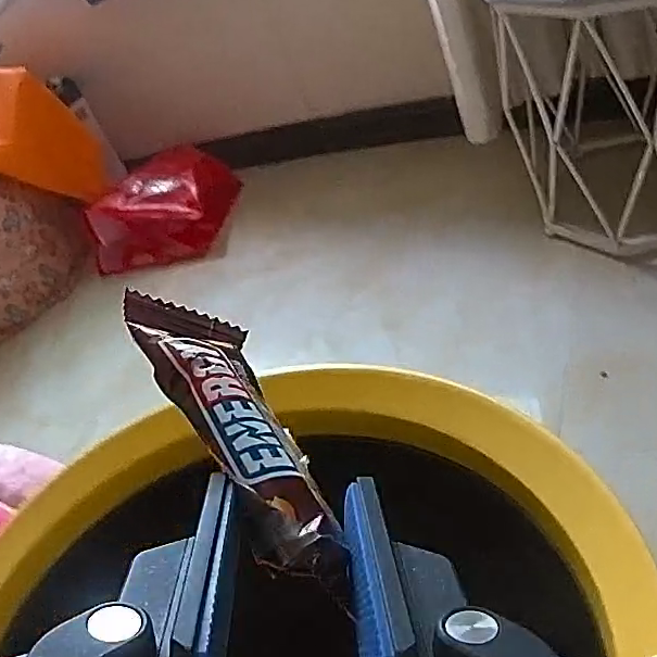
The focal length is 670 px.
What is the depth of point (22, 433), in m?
1.244
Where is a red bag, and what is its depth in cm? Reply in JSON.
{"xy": [166, 215], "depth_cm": 144.7}
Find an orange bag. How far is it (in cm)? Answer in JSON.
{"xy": [15, 127], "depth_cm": 138.1}
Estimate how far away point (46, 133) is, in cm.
144.3
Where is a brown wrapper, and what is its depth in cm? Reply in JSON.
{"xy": [197, 357], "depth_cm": 13.8}
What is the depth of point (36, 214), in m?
1.487
